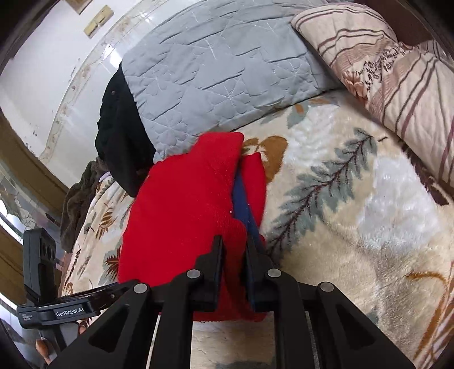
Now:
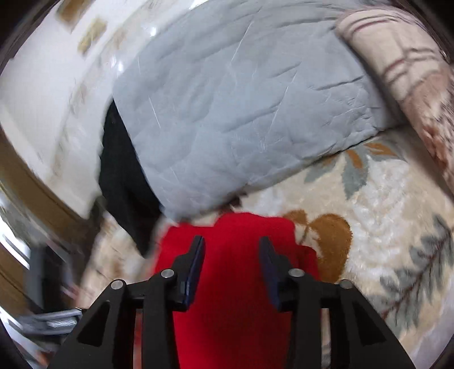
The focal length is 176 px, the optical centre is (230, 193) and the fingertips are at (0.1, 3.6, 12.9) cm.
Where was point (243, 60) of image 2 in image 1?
[222, 44]
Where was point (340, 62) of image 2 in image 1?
[289, 44]
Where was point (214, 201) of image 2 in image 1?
[193, 139]
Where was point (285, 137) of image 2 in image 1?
[245, 92]
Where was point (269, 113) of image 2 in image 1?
[235, 76]
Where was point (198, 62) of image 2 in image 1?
[191, 45]
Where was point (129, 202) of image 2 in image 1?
[126, 148]
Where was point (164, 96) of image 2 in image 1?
[164, 66]
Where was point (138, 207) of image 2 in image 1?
[133, 153]
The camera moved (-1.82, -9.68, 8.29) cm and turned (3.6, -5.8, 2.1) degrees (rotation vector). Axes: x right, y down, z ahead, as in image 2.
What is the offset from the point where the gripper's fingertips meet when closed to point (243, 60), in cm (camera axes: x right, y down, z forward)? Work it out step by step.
In image 1: (222, 44)
Lens distortion: too large to triangulate
Depth by eye ≈ 18.6 cm
Right of the camera ≈ 1.8 cm
Down from the camera ≈ -18.0 cm
Offset = (right, down, depth) - fingertips = (1.8, -18.0, 18.6) - (0.1, 3.6, 12.9) = (1.7, -21.6, 5.7) cm
If I closed now, would that point be between the fingertips? no
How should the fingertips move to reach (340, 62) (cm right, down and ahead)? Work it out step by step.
In image 1: (289, 44)
Lens distortion: too large to triangulate
Depth by eye ≈ 14.4 cm
Right of the camera ≈ 14.2 cm
Down from the camera ≈ -17.1 cm
Offset = (right, down, depth) - fingertips = (14.2, -17.1, 14.4) - (0.1, 3.6, 12.9) = (14.1, -20.7, 1.5) cm
If I closed now, would that point be between the fingertips? no
